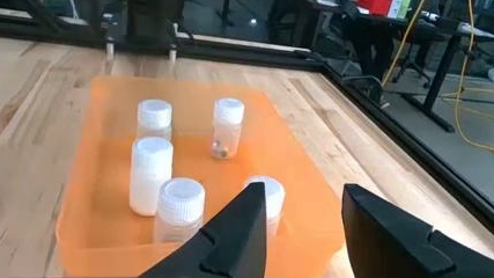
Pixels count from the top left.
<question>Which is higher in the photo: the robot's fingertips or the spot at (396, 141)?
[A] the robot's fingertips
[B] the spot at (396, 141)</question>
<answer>[B]</answer>
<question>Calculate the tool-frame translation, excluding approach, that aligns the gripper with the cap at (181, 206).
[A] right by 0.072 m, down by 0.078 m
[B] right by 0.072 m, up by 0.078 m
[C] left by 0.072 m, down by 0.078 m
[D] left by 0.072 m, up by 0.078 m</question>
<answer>[C]</answer>
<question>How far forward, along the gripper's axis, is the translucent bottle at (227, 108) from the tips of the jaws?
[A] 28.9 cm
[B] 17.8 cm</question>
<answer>[A]</answer>
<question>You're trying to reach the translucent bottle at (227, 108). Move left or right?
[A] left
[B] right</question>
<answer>[A]</answer>
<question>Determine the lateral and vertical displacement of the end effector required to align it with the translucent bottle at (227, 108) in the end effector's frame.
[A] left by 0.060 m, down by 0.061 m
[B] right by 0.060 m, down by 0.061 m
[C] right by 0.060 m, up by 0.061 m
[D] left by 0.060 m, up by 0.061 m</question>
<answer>[A]</answer>
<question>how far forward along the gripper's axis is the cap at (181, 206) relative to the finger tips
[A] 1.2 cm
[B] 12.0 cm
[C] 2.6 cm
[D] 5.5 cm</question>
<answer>[B]</answer>
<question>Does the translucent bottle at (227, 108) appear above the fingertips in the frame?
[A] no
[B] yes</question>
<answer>[B]</answer>
